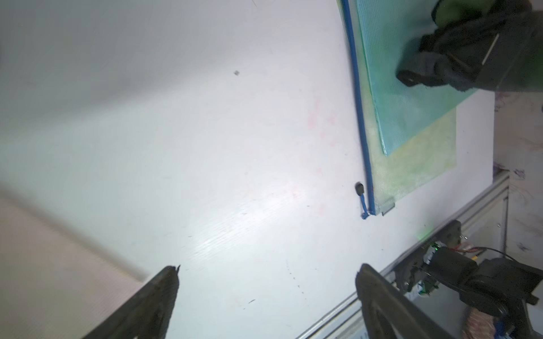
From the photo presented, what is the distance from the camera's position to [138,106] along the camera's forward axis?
7.44 inches

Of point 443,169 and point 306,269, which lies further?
point 443,169

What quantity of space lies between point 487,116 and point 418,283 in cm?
36.3

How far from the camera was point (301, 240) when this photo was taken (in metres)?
0.288

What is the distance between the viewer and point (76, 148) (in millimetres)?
179

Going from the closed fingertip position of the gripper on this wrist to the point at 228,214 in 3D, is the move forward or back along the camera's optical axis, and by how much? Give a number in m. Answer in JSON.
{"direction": "forward", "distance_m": 0.147}

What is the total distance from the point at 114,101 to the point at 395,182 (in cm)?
41.0

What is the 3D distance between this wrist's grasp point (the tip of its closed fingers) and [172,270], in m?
0.047

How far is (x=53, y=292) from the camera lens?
19.2 centimetres

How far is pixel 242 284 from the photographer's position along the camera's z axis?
266mm

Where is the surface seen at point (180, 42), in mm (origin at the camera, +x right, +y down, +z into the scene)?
(-89, -117, 190)

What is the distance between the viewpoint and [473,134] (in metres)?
0.386

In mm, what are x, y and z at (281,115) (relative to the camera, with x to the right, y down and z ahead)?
(16, -62, 239)

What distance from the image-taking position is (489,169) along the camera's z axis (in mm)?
437

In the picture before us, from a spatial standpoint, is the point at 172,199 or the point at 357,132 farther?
the point at 357,132

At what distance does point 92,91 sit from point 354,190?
0.343 metres

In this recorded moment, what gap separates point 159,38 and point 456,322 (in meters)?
0.897

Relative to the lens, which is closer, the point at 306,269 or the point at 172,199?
the point at 172,199

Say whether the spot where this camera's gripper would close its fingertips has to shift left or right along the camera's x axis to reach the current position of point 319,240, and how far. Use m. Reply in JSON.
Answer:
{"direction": "right", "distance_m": 0.079}

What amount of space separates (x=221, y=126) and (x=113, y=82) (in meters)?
0.105

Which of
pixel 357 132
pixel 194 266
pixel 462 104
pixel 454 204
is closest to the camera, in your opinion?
pixel 194 266

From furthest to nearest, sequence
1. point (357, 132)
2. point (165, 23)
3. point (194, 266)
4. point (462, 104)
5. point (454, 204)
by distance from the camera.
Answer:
point (454, 204) → point (462, 104) → point (357, 132) → point (194, 266) → point (165, 23)

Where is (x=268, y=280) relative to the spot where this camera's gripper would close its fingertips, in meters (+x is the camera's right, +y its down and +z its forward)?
(-0.001, 0.107, 0.185)

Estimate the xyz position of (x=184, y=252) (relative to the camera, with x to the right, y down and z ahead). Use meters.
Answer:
(-0.103, 0.098, 0.232)

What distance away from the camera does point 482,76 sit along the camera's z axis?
22.7cm

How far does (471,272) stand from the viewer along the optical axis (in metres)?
0.346

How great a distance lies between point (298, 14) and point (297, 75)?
0.205ft
